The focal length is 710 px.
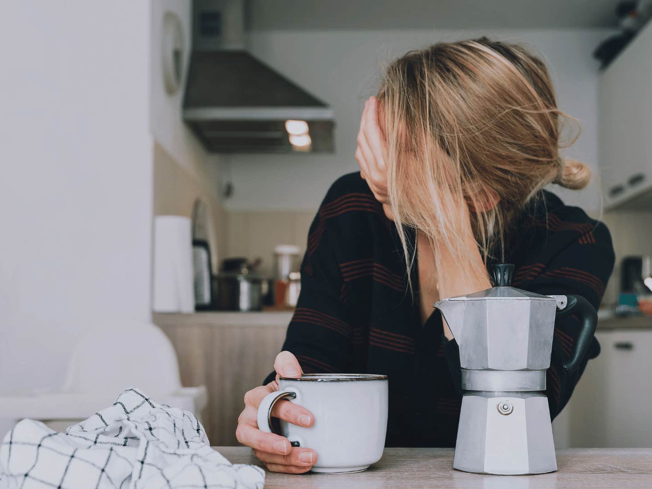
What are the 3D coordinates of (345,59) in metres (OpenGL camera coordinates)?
(0.09, 0.88, -3.37)

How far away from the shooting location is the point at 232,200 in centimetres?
339

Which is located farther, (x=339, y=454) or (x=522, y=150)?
(x=522, y=150)

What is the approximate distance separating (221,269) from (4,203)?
3.83 feet

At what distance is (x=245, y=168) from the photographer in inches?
134

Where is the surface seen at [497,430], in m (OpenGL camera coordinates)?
(0.14, -0.15, -0.56)

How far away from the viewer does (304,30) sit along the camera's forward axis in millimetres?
3360

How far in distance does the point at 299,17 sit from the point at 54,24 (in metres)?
1.53

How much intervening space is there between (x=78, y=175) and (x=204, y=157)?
1046 millimetres

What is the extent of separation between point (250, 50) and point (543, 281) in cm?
278

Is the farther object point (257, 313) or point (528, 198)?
point (257, 313)

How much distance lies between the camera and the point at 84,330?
185 centimetres

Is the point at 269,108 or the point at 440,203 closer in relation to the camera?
the point at 440,203

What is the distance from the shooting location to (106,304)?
187 centimetres

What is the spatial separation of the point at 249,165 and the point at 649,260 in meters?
1.87

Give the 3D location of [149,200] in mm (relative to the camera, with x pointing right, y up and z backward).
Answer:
(-473, 118, -1887)

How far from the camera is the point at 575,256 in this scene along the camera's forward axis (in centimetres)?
87

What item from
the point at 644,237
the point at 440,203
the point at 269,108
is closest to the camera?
the point at 440,203

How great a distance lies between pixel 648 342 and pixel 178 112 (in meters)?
1.76

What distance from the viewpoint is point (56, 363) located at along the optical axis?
1.84 meters

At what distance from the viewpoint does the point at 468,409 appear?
1.94ft

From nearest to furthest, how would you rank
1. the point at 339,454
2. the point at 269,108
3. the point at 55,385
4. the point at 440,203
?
the point at 339,454 < the point at 440,203 < the point at 55,385 < the point at 269,108

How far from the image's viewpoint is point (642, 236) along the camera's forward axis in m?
3.28
